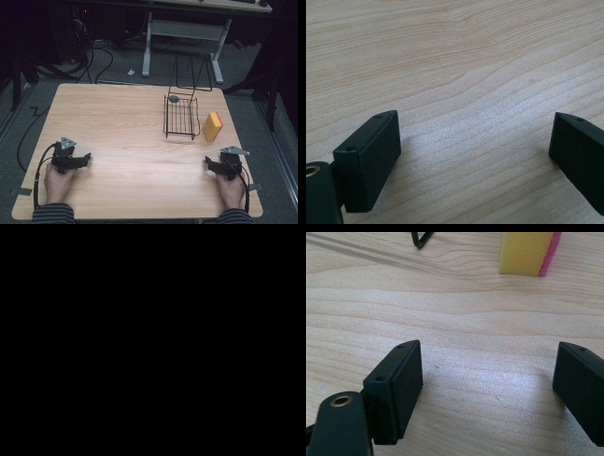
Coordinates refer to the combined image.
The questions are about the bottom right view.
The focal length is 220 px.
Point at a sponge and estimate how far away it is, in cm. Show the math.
Location: (529, 251)
Edges: (500, 252), (554, 252)
Apparent span = 554 - 500 = 54 px
Real span ~ 3.0 cm
Depth = focal length * real span / apparent span = 220 * 3.0 / 54 = 12.2 cm
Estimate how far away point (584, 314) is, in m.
0.129
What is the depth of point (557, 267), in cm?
14.7
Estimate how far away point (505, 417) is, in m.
0.101
